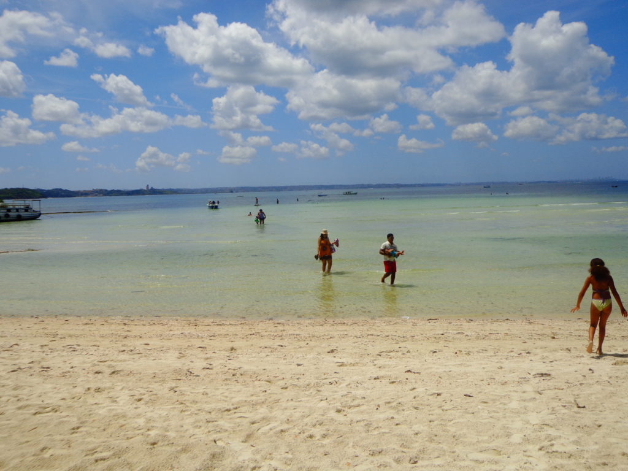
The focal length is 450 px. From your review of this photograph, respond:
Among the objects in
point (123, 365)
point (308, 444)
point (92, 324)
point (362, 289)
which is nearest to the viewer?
point (308, 444)

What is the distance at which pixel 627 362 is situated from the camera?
6.84 metres

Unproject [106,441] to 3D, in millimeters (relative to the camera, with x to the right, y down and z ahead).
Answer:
(-2235, 2215, 4824)

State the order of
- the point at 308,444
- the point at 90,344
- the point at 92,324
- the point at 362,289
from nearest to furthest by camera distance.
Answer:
1. the point at 308,444
2. the point at 90,344
3. the point at 92,324
4. the point at 362,289

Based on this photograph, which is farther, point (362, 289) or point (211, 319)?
point (362, 289)

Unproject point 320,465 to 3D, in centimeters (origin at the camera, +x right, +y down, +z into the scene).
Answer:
(6, 226, 440)

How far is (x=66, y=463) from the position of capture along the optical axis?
14.6 ft

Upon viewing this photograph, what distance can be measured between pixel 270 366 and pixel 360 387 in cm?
164

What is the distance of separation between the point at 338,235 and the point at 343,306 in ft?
66.8

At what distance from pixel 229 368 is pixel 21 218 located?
6840 cm

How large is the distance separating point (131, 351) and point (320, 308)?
5415mm

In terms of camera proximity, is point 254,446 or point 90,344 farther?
point 90,344

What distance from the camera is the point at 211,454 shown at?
4602 millimetres

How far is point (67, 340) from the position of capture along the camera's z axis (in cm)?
891

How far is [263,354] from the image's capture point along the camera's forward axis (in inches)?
309

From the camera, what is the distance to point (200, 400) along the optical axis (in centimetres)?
581

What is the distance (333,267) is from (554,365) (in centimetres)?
1224

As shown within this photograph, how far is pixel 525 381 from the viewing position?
6.14 metres

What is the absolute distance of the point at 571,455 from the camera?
4.39m

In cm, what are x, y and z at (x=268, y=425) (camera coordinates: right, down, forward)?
(-52, 218, 516)

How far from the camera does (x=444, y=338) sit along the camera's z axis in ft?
28.5

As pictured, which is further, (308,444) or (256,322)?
(256,322)

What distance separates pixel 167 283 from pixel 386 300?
26.8 feet
